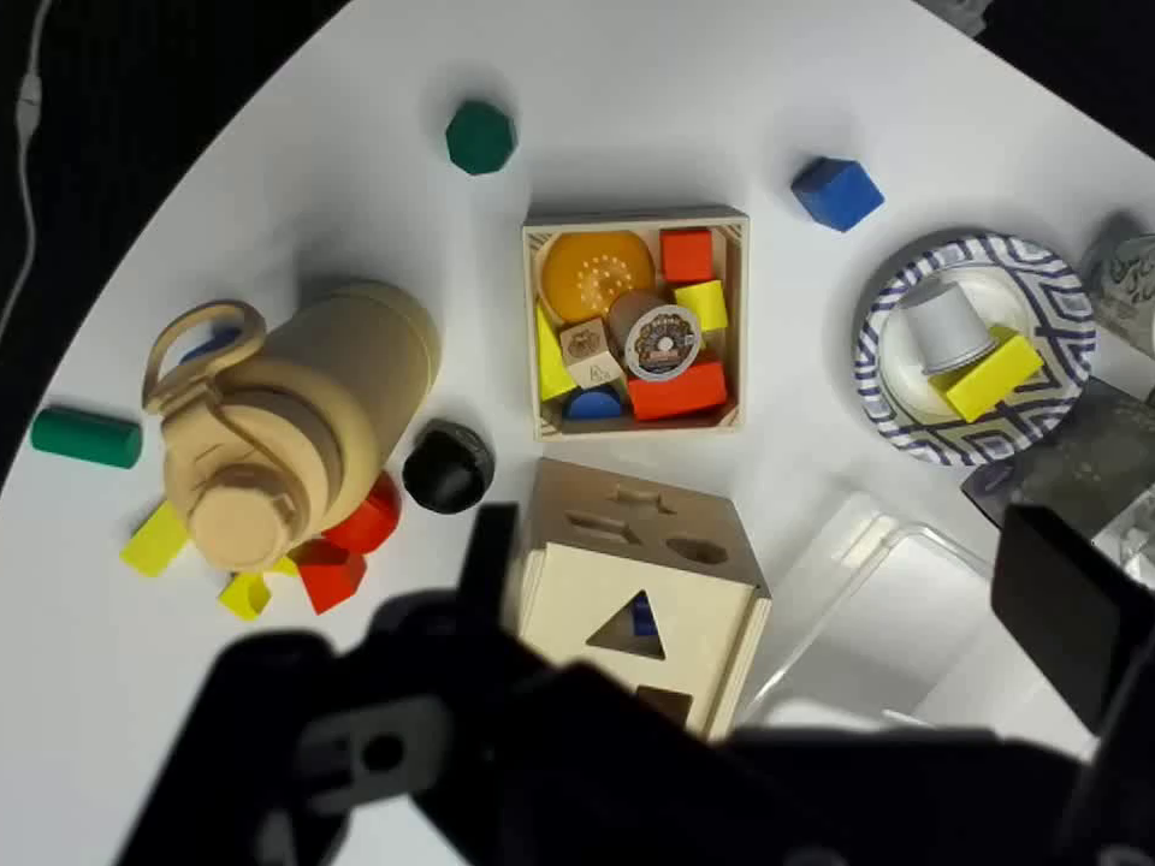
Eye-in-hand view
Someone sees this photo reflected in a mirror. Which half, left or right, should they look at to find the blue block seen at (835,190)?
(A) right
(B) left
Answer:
(B)
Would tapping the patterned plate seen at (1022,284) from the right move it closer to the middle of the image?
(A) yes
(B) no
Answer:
(A)
